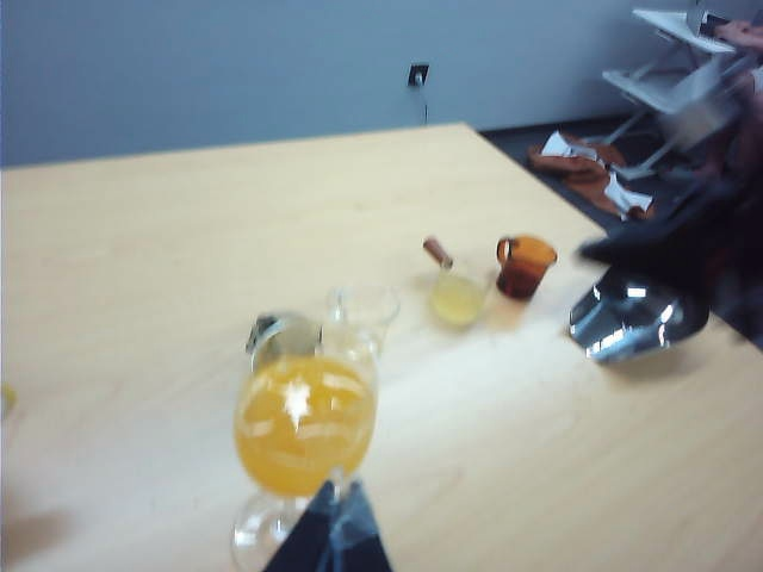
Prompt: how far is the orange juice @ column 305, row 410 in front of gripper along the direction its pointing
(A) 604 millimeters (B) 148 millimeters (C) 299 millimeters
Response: (B) 148 millimeters

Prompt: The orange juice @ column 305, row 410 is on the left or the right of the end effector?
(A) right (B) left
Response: (B) left

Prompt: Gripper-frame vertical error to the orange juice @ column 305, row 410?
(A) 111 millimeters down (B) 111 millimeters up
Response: (A) 111 millimeters down

